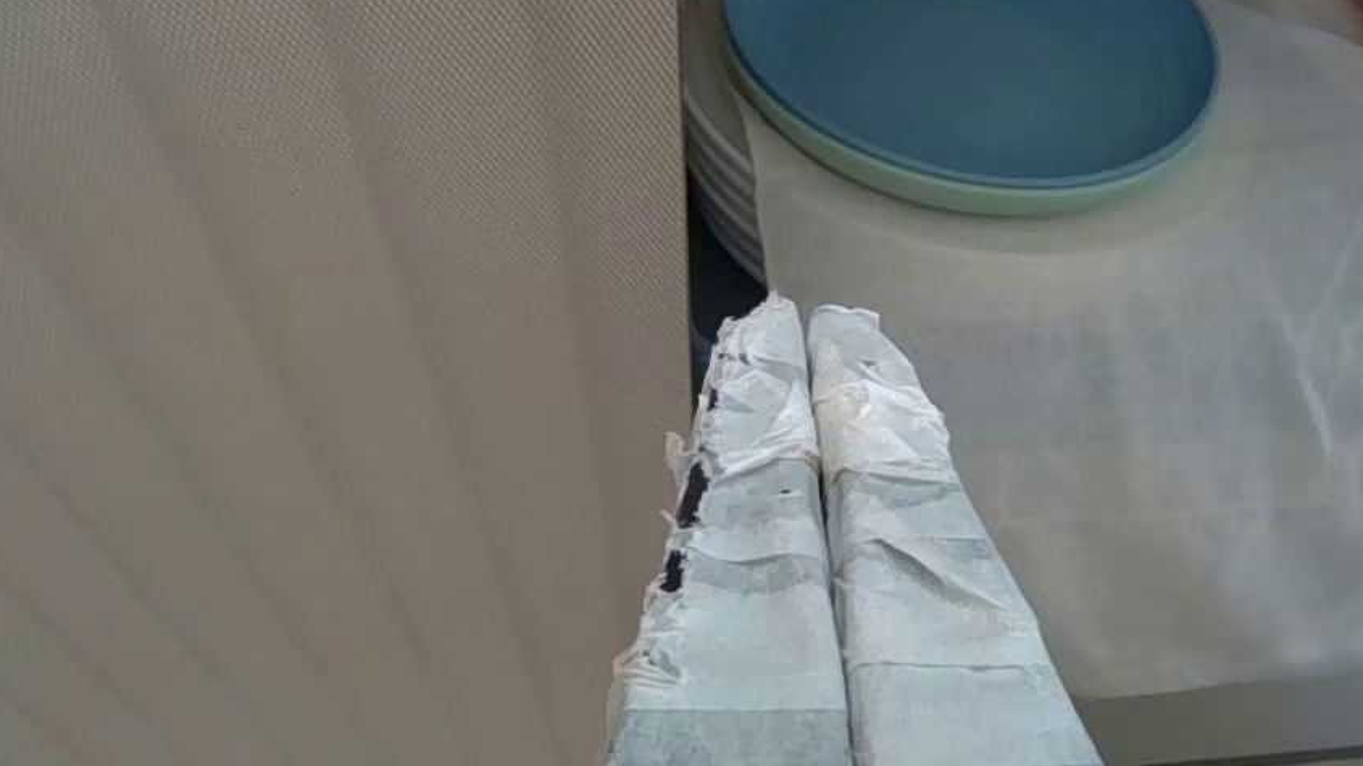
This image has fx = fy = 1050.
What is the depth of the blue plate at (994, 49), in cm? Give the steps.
Real size ≈ 19.3 cm
Endpoints: (720, 19), (1219, 74)
Apparent size = √((1219 - 720)² + (74 - 19)²) = 502 px
Distance = focal length · real size / apparent size = 1050 · 19.3 / 502 = 40.4 cm
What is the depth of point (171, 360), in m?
0.293
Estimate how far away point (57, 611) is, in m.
0.388
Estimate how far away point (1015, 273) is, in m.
0.357
